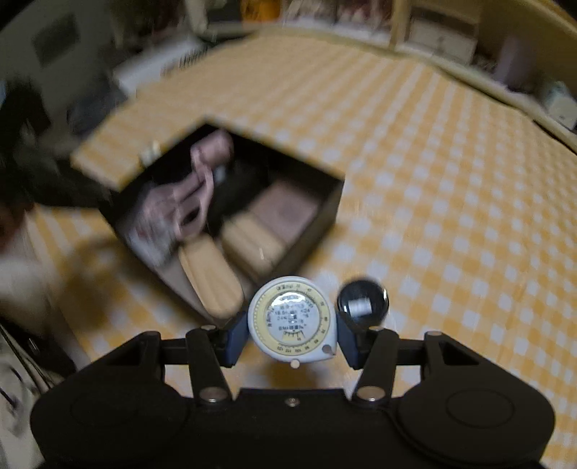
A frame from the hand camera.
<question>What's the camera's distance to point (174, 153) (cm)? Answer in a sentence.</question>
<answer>In camera coordinates, point (174, 153) has a depth of 28.7 centimetres.</answer>
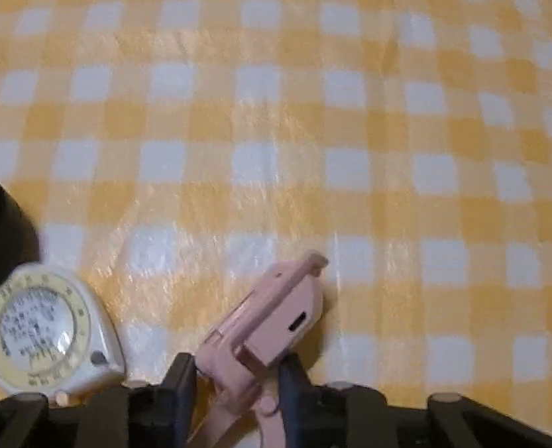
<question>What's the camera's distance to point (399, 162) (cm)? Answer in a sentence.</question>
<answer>In camera coordinates, point (399, 162) has a depth of 20.9 centimetres.</answer>
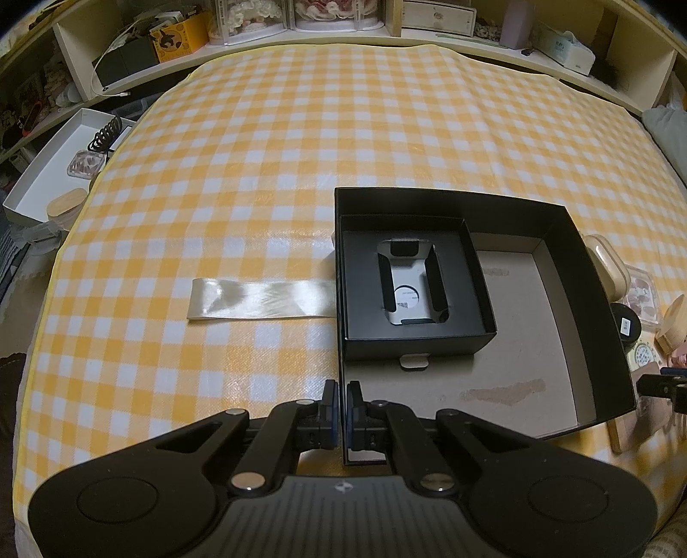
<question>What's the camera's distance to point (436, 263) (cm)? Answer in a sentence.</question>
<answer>In camera coordinates, point (436, 263) has a depth of 22.6 centimetres.</answer>
